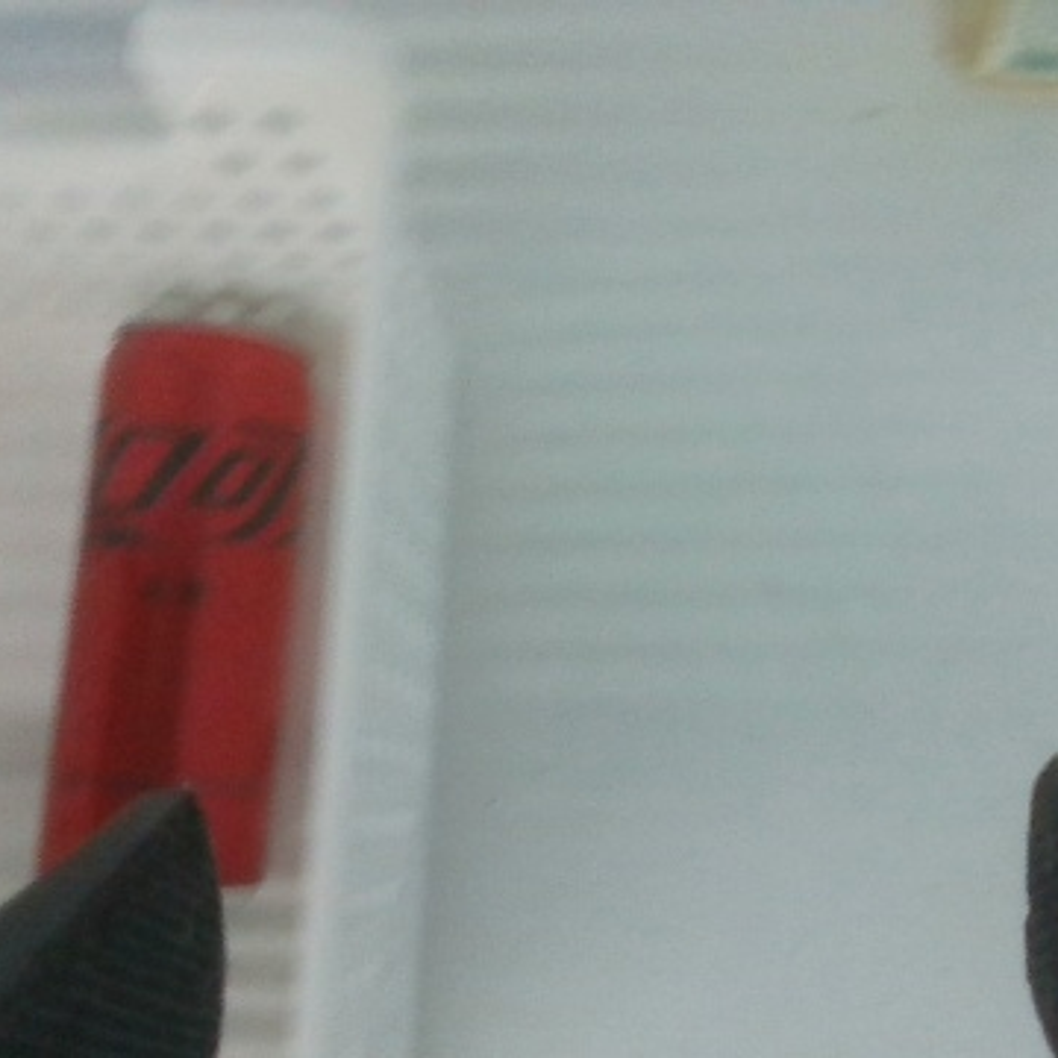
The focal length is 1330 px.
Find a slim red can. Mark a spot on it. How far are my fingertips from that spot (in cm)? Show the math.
Where the fingertips would meet: pixel (641, 875), depth ≈ 11.9 cm
Slim red can: pixel (198, 618), depth ≈ 32.1 cm
Forward = object depth − fingertip depth = 32.1 − 11.9 = 20.2 cm
Right of the fingertips ≈ -10.0 cm
Down from the fingertips ≈ -0.9 cm
Distance = √(forward² + right² + down²) = √(20.2² + (-10.0)² + (-0.9)²) = 22.6 cm
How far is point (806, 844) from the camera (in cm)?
36.9
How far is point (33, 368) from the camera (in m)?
0.391
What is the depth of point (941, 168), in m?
0.410
